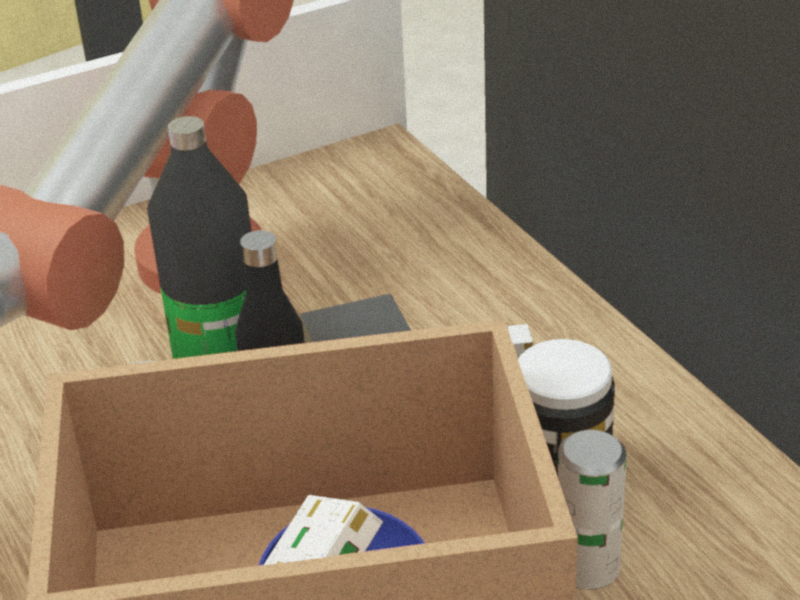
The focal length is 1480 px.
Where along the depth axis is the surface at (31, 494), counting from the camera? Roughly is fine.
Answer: 1.3 meters.
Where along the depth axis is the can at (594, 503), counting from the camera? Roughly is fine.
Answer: 1.2 meters.
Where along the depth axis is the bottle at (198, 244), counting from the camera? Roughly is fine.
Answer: 1.3 meters.
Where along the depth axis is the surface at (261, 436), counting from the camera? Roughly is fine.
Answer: 1.3 meters.
